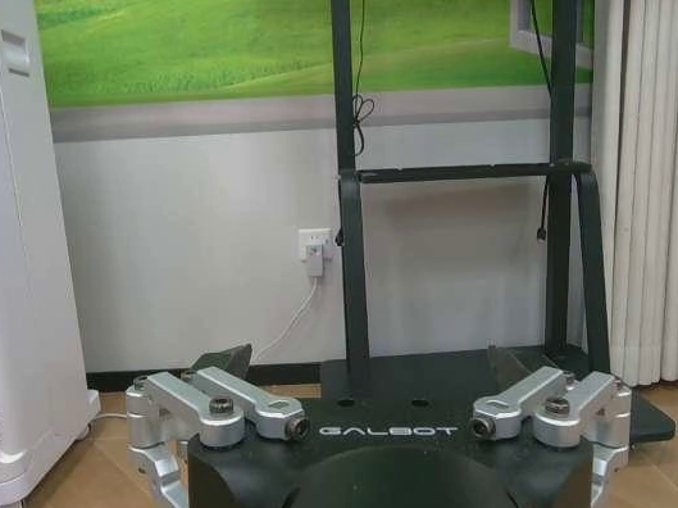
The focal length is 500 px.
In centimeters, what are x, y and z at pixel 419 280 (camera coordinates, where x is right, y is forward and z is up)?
(21.9, 136.5, -7.1)

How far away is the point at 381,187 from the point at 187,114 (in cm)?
52.8

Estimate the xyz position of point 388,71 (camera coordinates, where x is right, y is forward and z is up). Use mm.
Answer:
(126, 1251, 461)

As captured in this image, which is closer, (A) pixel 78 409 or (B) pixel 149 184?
(A) pixel 78 409

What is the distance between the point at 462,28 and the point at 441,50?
73 millimetres

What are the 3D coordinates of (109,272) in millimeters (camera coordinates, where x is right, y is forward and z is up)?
(-615, 1351, -50)

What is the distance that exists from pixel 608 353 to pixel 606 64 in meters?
0.654

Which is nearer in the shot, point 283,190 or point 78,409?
point 78,409

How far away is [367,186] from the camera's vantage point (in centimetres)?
131.0

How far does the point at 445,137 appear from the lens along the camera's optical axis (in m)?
1.288

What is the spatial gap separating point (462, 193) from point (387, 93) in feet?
1.063

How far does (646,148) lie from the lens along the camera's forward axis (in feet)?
3.771

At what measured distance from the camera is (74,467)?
108.6 centimetres

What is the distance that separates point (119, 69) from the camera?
1242mm

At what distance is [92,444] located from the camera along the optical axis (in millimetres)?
1170

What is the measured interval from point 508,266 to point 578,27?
2.072ft

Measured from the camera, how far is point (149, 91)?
4.115 feet

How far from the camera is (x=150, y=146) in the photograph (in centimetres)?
128.3

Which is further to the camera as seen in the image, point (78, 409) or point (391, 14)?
point (391, 14)

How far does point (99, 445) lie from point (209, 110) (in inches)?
33.01

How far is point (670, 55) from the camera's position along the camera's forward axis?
1110mm
